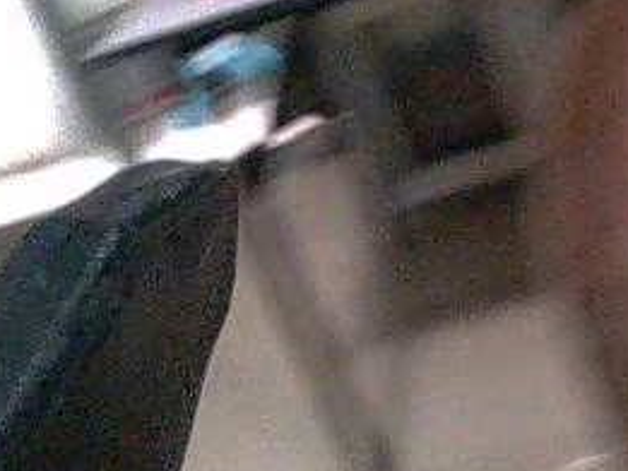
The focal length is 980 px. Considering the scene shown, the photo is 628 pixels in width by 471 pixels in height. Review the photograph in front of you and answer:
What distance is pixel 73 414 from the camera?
0.071 meters

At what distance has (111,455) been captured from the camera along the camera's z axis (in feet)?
0.256

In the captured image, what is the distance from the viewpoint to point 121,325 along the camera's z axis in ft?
0.252

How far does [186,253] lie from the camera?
0.091 meters

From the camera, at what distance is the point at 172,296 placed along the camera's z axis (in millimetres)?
87

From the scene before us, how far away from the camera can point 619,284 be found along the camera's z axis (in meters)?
0.568
